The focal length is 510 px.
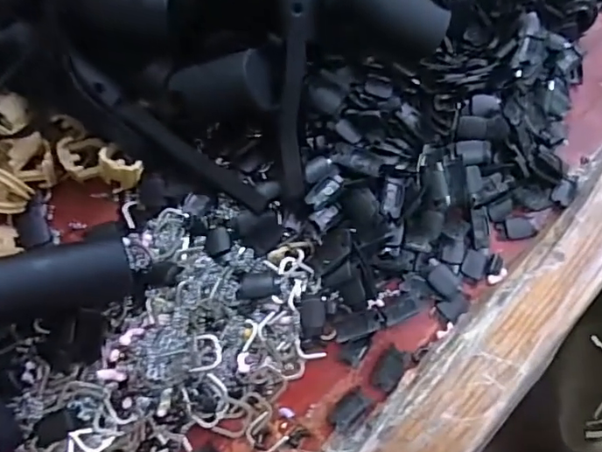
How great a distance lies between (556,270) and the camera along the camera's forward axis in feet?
0.894

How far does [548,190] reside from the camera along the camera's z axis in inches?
11.62

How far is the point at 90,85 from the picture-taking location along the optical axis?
11.00 inches

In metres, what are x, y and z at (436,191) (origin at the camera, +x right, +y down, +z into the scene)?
(0.077, -0.020, 0.285)

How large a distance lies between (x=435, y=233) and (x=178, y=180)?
14.6 centimetres

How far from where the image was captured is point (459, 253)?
0.291 metres

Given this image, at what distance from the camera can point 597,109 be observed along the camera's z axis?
0.318m

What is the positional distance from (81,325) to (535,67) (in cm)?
28.4

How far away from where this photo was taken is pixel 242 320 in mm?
275

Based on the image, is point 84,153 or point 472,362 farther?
point 84,153

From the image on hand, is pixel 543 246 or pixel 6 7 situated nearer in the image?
pixel 6 7

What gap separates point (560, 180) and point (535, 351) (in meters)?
0.108

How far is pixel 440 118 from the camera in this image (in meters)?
0.279

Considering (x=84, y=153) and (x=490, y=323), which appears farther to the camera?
(x=84, y=153)

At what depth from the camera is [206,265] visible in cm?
27.7

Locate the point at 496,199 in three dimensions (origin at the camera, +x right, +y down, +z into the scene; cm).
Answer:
(11.5, -1.5, 28.9)

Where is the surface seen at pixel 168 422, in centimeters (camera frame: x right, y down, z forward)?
(-6.5, 9.9, 26.4)

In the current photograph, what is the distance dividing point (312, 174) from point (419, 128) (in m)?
0.066

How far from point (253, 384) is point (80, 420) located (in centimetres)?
8.3

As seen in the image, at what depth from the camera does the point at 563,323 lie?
265 millimetres

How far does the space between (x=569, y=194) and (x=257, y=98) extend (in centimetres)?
19.2
